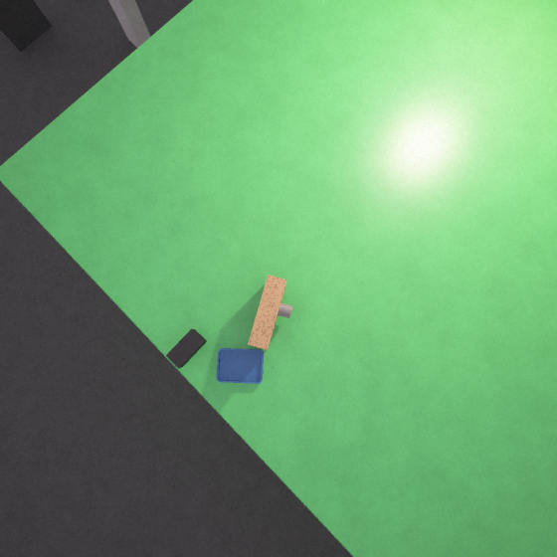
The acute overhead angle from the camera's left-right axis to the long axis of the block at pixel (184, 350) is 47 deg.
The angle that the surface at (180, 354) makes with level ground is 0 deg.
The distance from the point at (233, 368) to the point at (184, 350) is 9.5 centimetres.
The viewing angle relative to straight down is 8 deg.
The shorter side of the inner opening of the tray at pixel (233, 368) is 5.5 centimetres.
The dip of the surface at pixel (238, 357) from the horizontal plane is 0 deg.
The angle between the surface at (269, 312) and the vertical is 90 deg.
